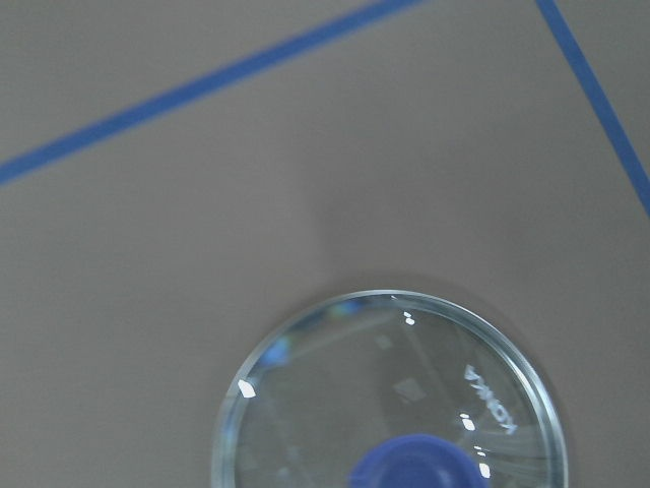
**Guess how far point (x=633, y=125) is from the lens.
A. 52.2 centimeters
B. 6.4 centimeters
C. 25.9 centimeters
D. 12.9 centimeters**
C

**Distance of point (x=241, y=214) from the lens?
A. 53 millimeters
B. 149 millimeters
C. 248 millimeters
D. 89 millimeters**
C

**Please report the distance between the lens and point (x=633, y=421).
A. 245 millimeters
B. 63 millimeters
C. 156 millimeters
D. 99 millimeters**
A

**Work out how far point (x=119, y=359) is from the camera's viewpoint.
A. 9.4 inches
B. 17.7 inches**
A

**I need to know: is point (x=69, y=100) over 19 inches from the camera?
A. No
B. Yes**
A

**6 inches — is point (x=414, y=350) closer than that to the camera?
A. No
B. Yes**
A

